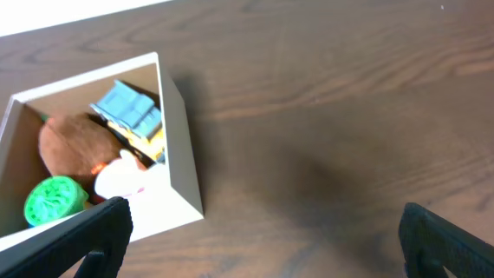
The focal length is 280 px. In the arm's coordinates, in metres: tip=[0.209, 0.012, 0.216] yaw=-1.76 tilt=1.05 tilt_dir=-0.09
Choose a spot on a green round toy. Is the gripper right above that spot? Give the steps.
Green round toy: pixel (56, 199)
Where the gripper would land: below the picture
Gap right in the picture ≈ -0.233 m
Gap up in the picture ≈ 0.069 m
Picture right, in the arm's axes = (cos(yaw), sin(yaw)) = (cos(-1.76), sin(-1.76)) = (-0.188, -0.982)
Picture up, in the arm's axes = (-sin(yaw), cos(yaw)) = (0.982, -0.188)
Move = gap right × picture right + gap up × picture up = -0.233 × (-0.188, -0.982) + 0.069 × (0.982, -0.188) = (0.112, 0.216) m
Goal = tip + move = (0.209, 0.012) + (0.112, 0.216) = (0.321, 0.228) m
Length of the move = √(0.112² + 0.216²) = 0.243 m
Lined up (within 0.02 m)? 0.243 ≥ 0.02, so no
